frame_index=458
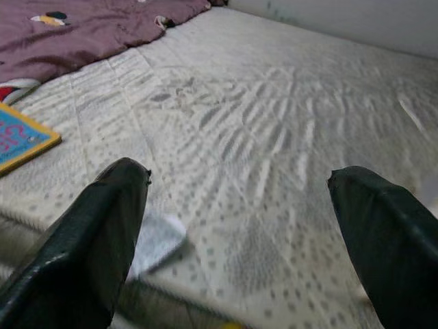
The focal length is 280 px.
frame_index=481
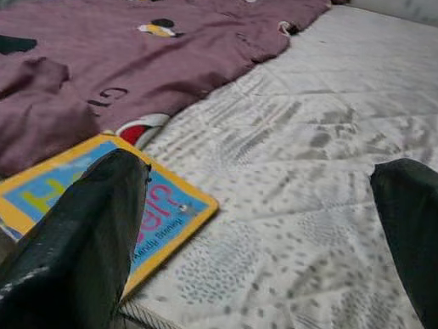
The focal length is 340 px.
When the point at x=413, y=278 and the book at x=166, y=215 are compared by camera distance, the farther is the book at x=166, y=215.
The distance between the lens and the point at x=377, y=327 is 30.4 cm.
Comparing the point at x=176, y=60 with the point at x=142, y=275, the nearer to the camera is the point at x=142, y=275.
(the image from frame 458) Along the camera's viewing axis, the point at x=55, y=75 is 59.4 cm out.
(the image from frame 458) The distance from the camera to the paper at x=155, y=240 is 31.3 cm.
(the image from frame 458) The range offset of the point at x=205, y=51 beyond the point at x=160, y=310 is 56.4 cm.
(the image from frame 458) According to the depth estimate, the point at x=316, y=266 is 34.0 cm from the camera.
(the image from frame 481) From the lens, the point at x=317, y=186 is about 44.9 cm away.
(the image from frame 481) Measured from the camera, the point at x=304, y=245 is 36.9 cm away.
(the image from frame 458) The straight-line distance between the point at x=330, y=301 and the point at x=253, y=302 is 8.9 cm.
